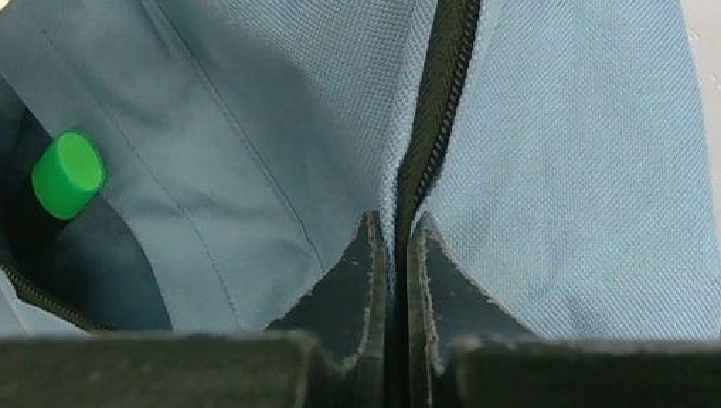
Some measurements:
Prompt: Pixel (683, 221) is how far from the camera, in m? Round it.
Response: 0.17m

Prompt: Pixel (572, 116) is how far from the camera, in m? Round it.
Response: 0.17m

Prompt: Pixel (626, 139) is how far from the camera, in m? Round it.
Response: 0.17m

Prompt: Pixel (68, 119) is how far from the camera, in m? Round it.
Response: 0.25m

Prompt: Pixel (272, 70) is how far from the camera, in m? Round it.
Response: 0.19m

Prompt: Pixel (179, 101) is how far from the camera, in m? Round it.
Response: 0.24m

